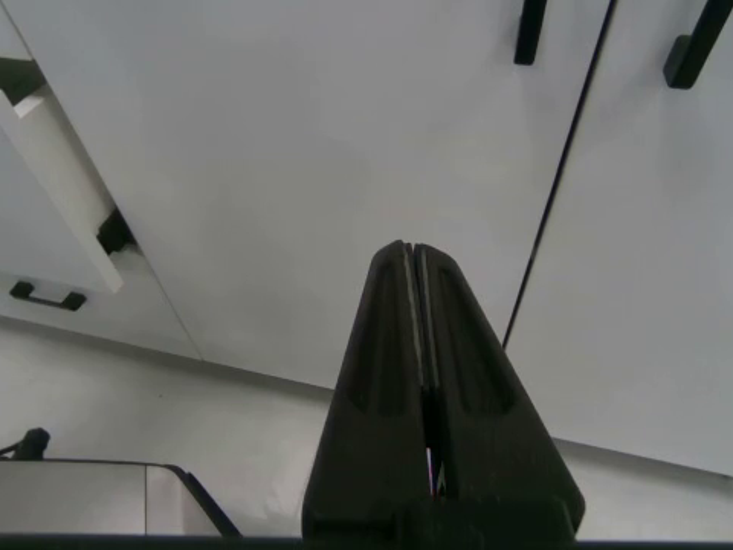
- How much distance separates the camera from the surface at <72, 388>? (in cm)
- 80.5 cm
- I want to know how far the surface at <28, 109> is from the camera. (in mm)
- 404 mm
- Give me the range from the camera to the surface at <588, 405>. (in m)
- 0.587 m
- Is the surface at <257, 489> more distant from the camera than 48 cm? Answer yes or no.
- yes
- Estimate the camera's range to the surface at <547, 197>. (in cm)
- 37.2 cm
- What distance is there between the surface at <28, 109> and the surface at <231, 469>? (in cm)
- 52.5 cm
